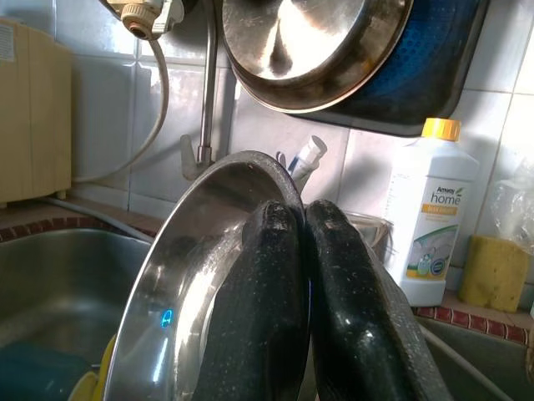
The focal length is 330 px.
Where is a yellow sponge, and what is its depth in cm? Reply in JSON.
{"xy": [496, 269], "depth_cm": 43.5}
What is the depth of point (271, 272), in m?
0.064
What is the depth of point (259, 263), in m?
0.066
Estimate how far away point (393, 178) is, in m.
0.435
